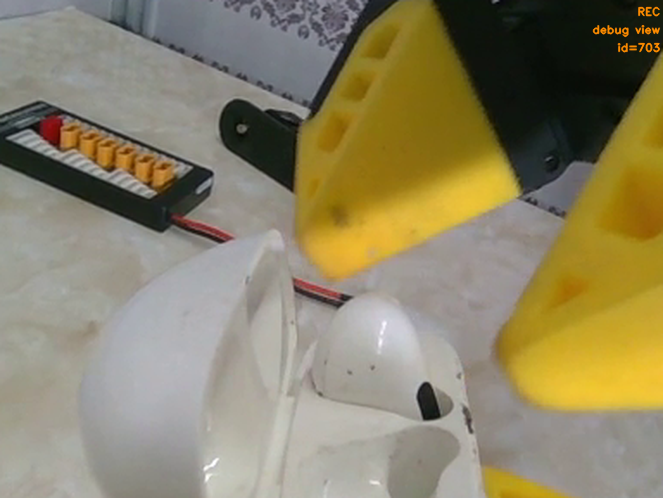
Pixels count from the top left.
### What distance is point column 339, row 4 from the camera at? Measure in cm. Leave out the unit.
71.6

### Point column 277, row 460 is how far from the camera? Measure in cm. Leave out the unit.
6.8

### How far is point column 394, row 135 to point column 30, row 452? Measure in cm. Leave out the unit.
22.0

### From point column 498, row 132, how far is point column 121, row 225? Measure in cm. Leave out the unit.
31.8

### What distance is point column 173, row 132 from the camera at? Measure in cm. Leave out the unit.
56.0

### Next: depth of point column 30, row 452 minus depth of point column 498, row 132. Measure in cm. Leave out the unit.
11.8

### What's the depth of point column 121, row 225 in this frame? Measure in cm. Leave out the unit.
43.3

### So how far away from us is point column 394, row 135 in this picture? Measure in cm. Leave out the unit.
15.0

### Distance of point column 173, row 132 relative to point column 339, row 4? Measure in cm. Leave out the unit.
26.3

